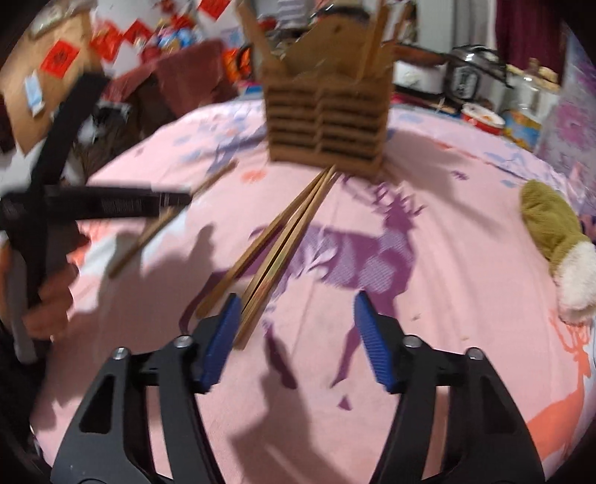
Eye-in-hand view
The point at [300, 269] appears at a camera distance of 172 millimetres.
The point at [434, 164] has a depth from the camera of 272 millimetres.
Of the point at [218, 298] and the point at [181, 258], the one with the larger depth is the point at [181, 258].
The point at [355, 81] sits 183 millimetres from the camera.
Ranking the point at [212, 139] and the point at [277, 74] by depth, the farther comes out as the point at [212, 139].
